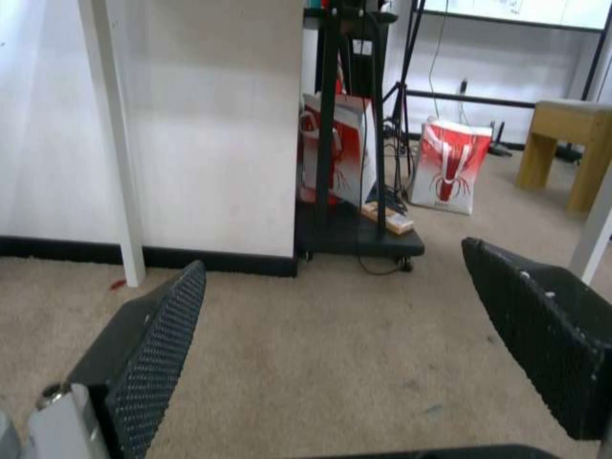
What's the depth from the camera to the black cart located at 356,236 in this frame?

The black cart located at 356,236 sits about 98.9 cm away.

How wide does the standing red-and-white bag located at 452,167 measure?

That'd be about 27.4 cm.

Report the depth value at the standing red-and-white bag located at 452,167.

Looks like 137.8 cm.

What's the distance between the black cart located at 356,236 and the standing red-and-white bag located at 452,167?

~66.4 cm

